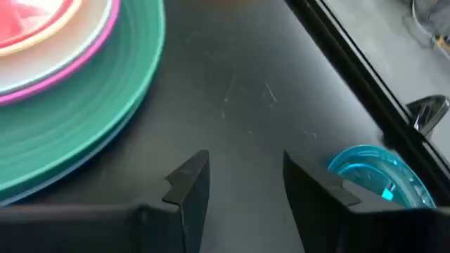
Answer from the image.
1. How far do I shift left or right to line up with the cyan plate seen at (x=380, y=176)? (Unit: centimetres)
16.4 right
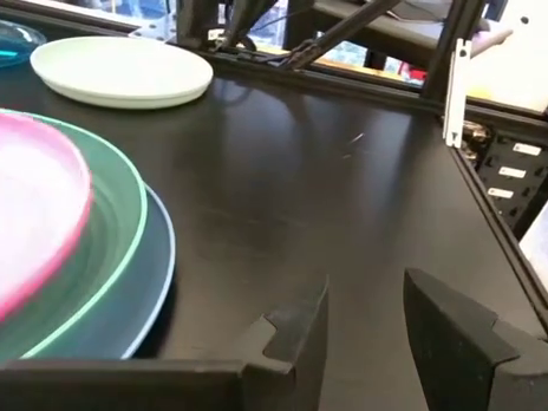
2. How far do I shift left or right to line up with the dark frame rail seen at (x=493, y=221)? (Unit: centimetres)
14.9 right
